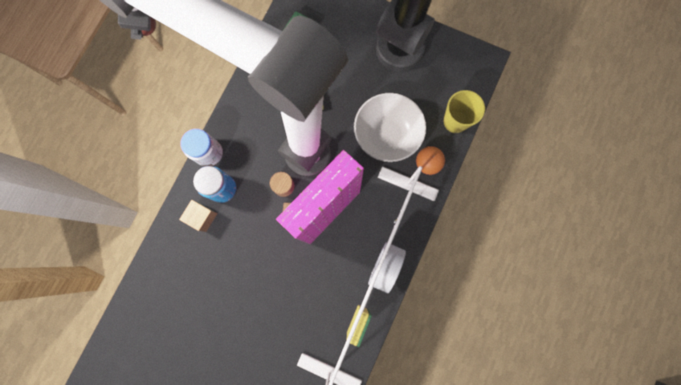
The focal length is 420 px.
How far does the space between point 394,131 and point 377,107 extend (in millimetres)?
80

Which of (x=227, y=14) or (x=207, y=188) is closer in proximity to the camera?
(x=227, y=14)

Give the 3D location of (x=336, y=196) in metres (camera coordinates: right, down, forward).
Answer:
(-0.007, 0.007, 0.808)

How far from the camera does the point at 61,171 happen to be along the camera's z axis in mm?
2053

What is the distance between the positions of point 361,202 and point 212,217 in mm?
393

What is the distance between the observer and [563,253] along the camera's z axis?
1.94 metres

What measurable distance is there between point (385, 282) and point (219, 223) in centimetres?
46.9

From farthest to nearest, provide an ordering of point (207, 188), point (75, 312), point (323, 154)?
point (75, 312) → point (323, 154) → point (207, 188)

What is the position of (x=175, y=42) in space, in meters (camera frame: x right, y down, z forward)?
(-0.852, -0.778, 2.153)

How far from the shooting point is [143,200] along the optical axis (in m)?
2.02

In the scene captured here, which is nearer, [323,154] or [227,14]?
[227,14]

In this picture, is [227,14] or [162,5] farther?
[162,5]

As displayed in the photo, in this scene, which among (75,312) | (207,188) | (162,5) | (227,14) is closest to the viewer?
(227,14)

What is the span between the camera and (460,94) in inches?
41.31

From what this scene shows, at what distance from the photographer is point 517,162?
6.612 feet

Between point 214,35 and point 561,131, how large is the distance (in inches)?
75.99

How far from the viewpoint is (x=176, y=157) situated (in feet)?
6.74

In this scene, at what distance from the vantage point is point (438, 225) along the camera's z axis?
1.97 m

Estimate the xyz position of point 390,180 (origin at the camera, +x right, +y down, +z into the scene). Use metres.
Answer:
(0.132, -0.033, 1.099)

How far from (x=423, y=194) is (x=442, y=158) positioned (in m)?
0.11

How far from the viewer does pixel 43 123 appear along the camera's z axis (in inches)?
82.47

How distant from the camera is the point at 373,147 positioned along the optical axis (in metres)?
1.11

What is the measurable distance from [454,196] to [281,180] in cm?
116.2
